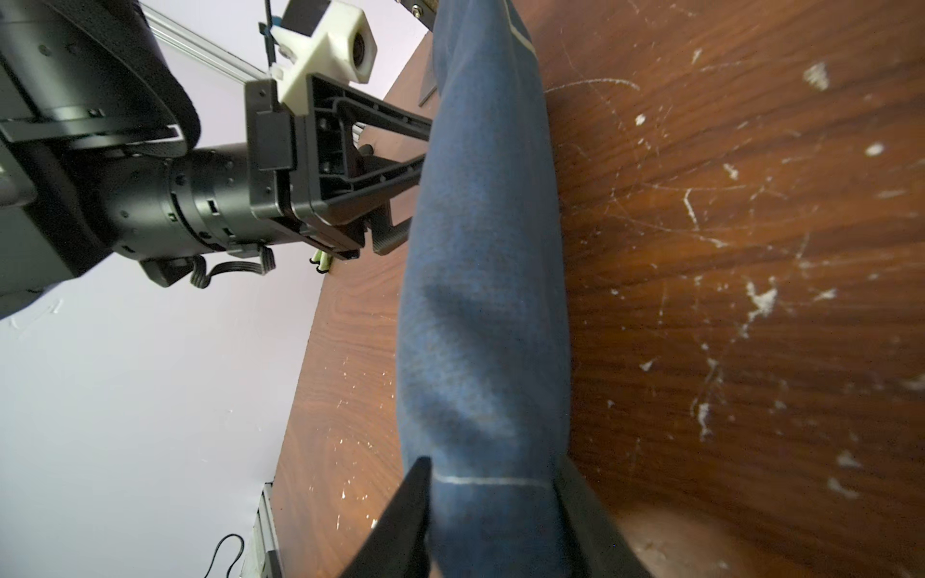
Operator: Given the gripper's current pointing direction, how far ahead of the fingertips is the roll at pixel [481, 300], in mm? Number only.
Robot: 25
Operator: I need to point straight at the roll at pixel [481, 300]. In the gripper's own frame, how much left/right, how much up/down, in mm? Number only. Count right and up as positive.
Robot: (4, 41)
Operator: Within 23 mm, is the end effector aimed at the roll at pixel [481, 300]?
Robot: no
